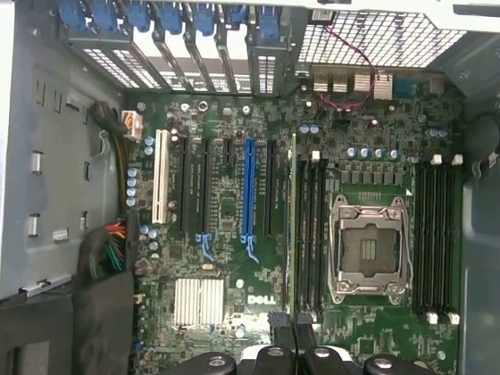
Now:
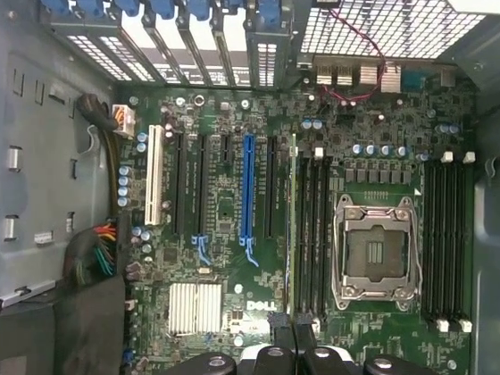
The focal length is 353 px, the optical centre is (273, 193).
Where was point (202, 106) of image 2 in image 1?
[205, 112]
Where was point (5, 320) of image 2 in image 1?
[31, 308]
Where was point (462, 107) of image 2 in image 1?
[451, 112]
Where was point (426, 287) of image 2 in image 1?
[417, 282]
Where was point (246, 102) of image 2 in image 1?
[247, 107]
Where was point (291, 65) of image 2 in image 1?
[289, 73]
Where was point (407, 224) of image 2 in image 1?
[399, 223]
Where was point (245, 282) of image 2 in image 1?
[246, 277]
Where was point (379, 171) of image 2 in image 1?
[373, 173]
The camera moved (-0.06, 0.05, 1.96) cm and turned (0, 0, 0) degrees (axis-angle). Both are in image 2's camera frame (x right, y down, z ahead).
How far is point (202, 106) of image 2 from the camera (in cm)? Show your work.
Same point in image 1: (205, 112)
Lens distortion: small
Corrected for the turn = (205, 112) rotated by (0, 0, 0) degrees = (205, 112)
Disparity in y = 112 − 106 = 6 px, too small to triangulate
Depth by eye ≈ 32.1 cm
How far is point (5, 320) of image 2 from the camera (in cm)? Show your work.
Same point in image 1: (31, 308)
Lens distortion: small
Corrected for the turn = (31, 308) rotated by (0, 0, 0) degrees = (31, 308)
Disparity in x = 31 − 5 = 26 px
Pixels from centre = 31 − 273 = -242 px
Depth = (focal length × move right − pixels from centre × move ahead) ÷ disparity = (353 × (-0.06) − (-242) × 1.96) ÷ 26 = (-21.18 − (-474.32)) ÷ 26 = 453.14 ÷ 26 = 17.4 cm
